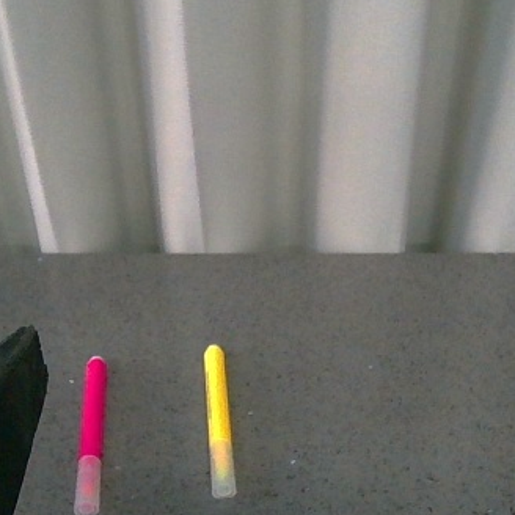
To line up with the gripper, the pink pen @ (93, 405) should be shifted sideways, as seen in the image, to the right.
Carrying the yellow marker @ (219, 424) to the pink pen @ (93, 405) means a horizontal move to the left in the frame.
